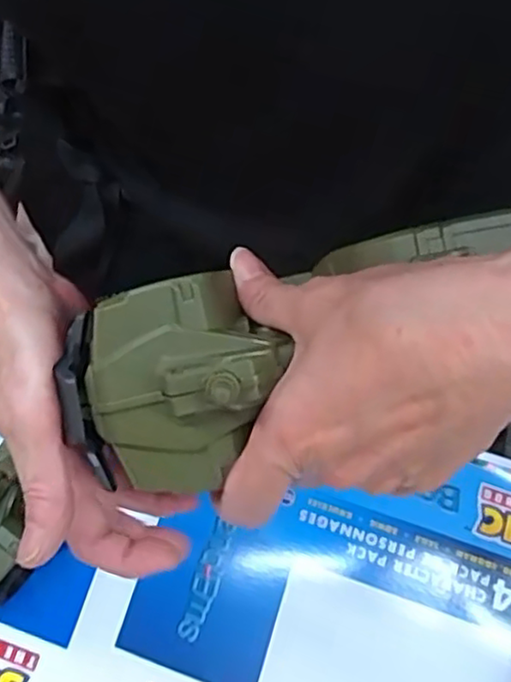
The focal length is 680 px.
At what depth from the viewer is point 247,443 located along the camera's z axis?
0.249m

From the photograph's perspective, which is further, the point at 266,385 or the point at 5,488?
the point at 5,488

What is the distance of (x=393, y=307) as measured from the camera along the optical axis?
212 mm

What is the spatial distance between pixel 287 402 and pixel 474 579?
0.313 m

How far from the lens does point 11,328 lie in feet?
0.860

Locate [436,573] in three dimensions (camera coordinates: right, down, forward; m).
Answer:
(0.121, 0.156, 0.477)

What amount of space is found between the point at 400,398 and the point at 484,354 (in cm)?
2.8

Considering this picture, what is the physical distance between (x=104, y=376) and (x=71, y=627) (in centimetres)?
27.9

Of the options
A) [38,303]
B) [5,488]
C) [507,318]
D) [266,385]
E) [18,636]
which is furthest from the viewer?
[18,636]

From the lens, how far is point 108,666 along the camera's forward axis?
1.468 feet

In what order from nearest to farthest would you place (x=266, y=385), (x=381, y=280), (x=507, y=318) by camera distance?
(x=507, y=318)
(x=381, y=280)
(x=266, y=385)

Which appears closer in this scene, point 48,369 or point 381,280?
point 381,280

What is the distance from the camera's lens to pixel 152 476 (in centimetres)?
25.6

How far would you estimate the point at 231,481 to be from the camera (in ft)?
0.822

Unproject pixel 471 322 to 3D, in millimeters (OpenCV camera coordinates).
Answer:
(62, -6, 201)

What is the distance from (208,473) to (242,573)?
0.790 feet

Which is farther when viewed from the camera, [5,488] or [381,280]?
[5,488]

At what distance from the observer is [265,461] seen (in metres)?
0.239

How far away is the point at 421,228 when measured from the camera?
25.2 cm

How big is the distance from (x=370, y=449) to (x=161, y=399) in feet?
0.251

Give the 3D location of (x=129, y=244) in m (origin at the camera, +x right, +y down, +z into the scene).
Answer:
(-0.063, -0.048, 0.336)

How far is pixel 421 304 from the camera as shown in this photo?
208 millimetres

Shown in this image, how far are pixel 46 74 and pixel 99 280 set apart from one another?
0.383ft
